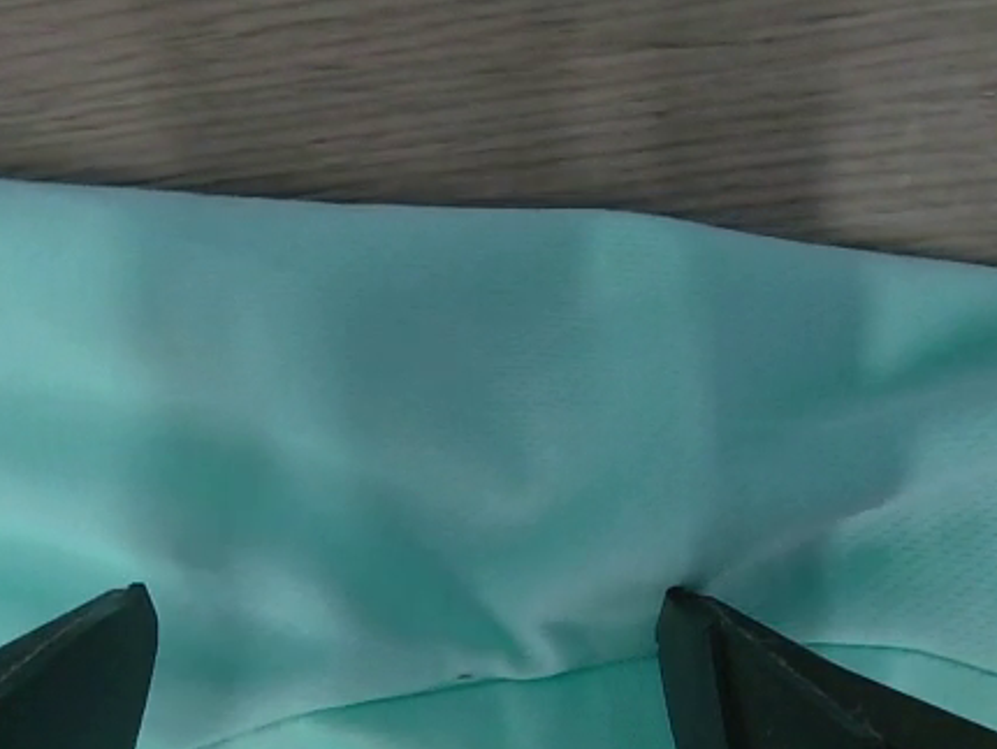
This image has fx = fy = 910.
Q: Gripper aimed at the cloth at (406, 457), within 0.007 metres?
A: no
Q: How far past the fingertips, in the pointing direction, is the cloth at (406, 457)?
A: 0.020 metres
